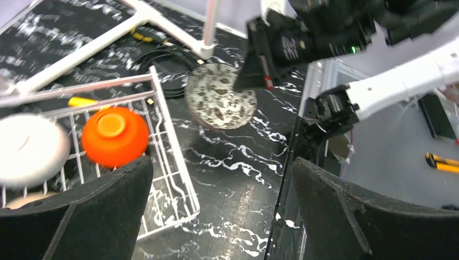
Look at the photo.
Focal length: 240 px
The rack at pixel (172,208) sits 33 centimetres from the gripper's fingertips.
To line the gripper up with the white bowl at pixel (34,137), it needs to move 28 centimetres left.
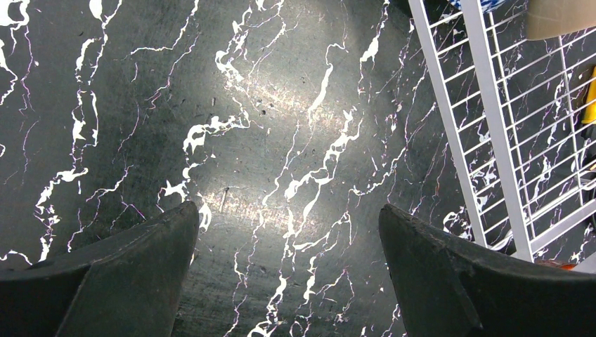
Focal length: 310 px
The dish rack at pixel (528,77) sits 40 centimetres from the gripper's fingertips.
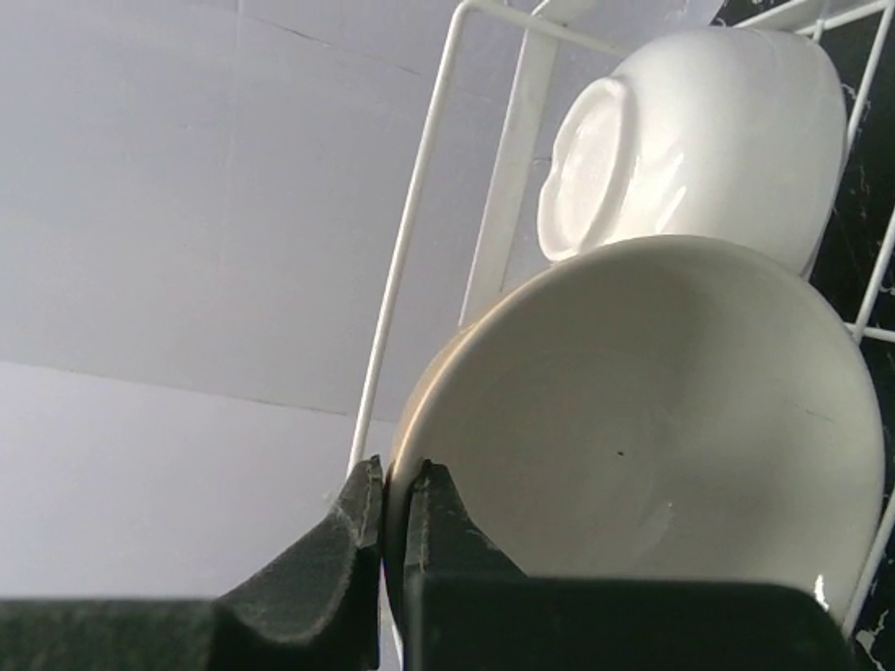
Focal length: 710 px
The white bowl at pixel (643,414) sits 6 centimetres from the gripper's fingertips.
